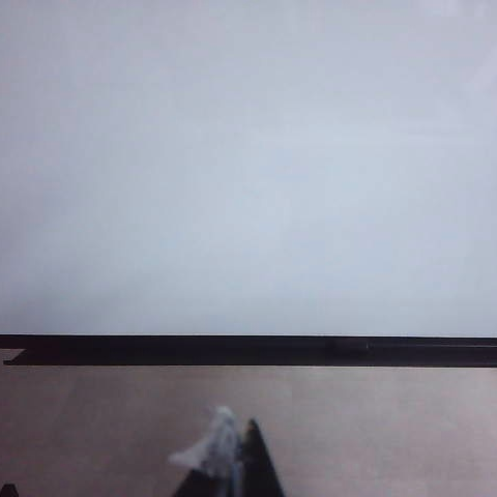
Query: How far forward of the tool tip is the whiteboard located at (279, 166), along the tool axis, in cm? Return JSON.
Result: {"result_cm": 30.7}
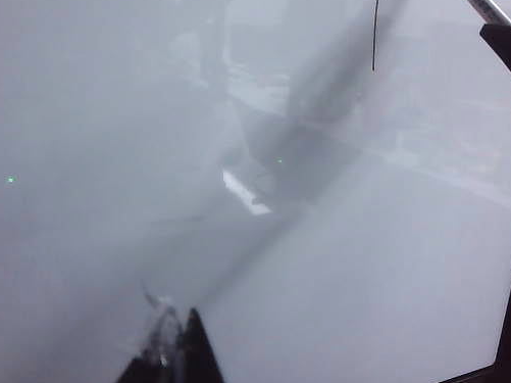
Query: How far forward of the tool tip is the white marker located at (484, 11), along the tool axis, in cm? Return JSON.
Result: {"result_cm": 35.9}
